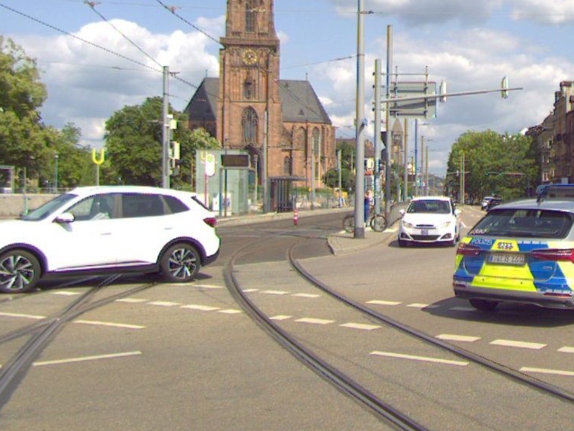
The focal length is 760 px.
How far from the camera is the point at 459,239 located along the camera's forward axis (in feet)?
28.7

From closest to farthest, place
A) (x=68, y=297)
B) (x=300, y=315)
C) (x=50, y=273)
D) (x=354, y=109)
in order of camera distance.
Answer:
(x=300, y=315), (x=68, y=297), (x=50, y=273), (x=354, y=109)

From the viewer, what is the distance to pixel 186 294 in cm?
1142

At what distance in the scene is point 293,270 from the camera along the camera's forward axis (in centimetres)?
1495

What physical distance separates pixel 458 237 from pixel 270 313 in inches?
99.5

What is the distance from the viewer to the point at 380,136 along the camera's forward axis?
117ft

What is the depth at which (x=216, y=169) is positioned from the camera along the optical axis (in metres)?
45.9

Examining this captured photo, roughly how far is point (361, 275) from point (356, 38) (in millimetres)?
13348

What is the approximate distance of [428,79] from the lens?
31.7 meters

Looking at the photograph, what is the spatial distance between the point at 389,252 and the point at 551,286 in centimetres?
1024

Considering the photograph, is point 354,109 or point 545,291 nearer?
point 545,291

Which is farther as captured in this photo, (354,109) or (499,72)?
(499,72)

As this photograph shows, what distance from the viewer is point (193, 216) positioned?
13939 millimetres

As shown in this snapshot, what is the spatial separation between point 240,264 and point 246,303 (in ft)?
18.4

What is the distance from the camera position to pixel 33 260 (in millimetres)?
12716

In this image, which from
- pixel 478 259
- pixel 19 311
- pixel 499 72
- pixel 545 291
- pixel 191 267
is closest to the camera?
pixel 545 291

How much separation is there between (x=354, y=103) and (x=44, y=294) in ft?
49.9

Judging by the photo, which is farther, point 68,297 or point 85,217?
point 85,217

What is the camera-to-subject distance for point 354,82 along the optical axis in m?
25.1

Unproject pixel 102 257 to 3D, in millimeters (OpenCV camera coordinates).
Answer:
(-2960, 643, 13155)

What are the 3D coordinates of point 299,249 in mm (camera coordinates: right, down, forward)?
(369, 836, 19892)

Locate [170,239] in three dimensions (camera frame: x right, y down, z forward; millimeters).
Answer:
(-1962, 386, 13728)

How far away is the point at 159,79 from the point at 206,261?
966 inches
